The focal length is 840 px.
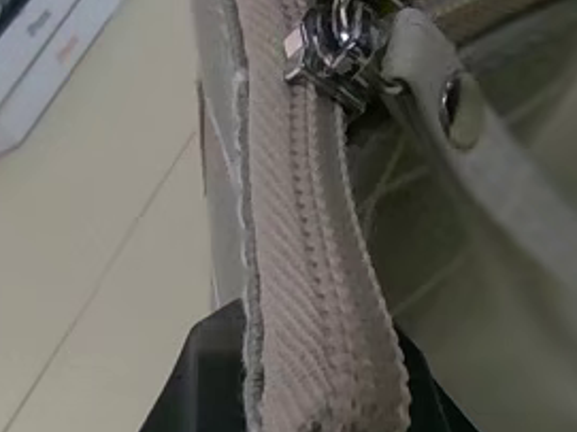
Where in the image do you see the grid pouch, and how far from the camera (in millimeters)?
[324,254], 66 millimeters

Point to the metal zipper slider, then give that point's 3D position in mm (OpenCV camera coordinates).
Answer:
(348,37), at (5, -16, 78)

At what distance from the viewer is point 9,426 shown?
0.302 m

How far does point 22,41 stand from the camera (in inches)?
23.65

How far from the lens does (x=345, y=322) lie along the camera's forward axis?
0.204 ft

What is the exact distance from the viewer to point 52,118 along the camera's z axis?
56.5cm

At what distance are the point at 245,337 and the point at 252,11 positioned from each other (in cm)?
3.3

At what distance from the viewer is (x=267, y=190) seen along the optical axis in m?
0.071

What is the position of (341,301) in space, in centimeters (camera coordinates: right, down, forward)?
(0.4, 0.6, 6.3)

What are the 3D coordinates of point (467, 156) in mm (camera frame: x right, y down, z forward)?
(19, -6, 94)

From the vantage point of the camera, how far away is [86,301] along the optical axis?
33.4 cm

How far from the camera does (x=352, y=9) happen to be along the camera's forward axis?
80mm

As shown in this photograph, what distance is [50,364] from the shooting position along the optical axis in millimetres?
316

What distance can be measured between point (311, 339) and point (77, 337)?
0.890ft
